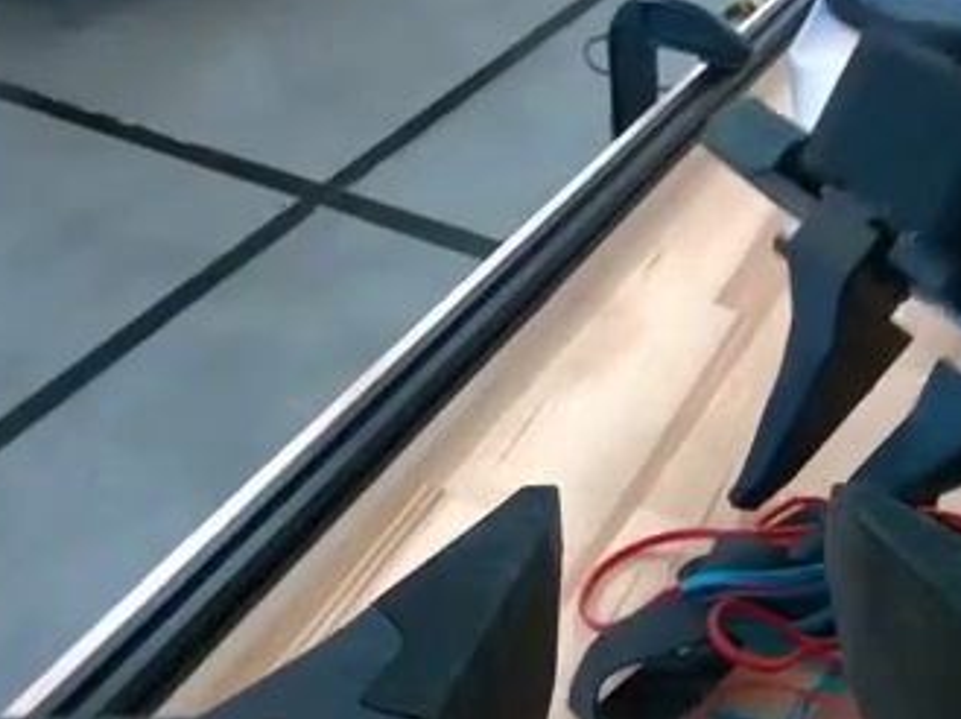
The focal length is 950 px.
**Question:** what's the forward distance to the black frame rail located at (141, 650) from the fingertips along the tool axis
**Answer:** 15.4 cm

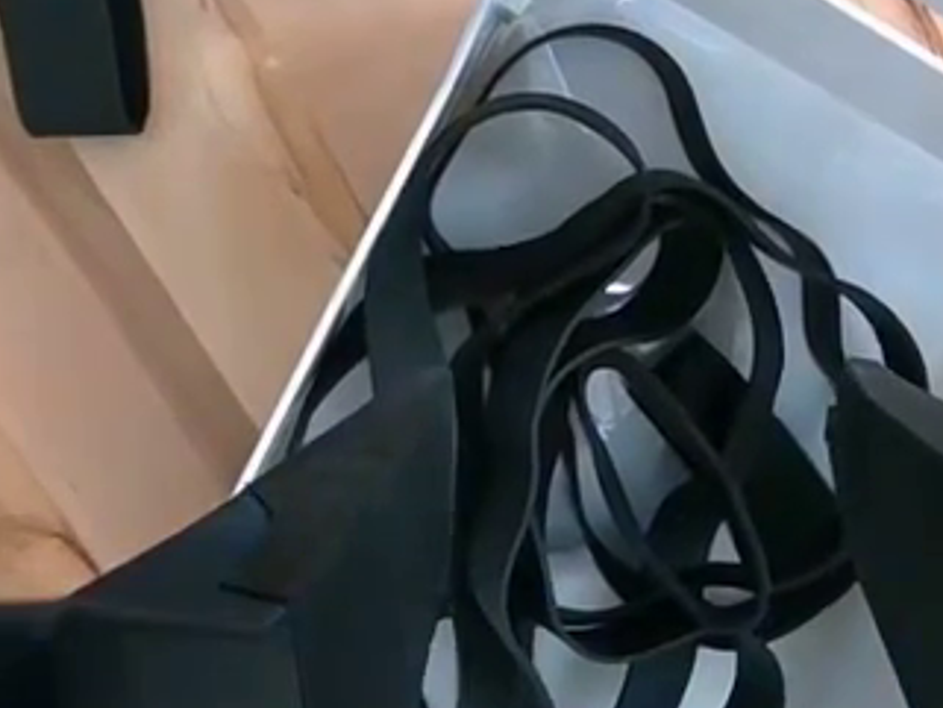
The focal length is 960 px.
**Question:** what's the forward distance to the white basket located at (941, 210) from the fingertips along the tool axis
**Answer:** 10.9 cm

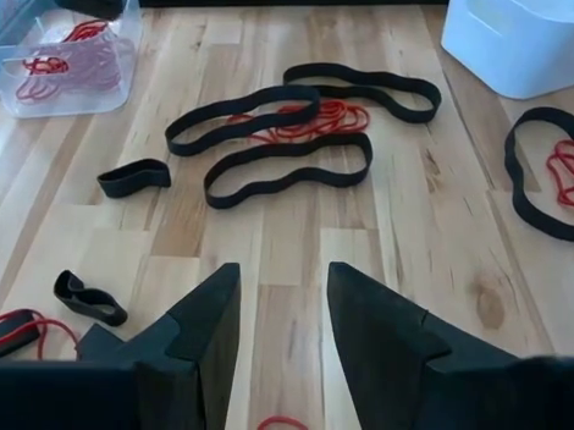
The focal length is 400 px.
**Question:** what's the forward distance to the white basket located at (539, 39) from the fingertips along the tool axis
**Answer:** 25.7 cm

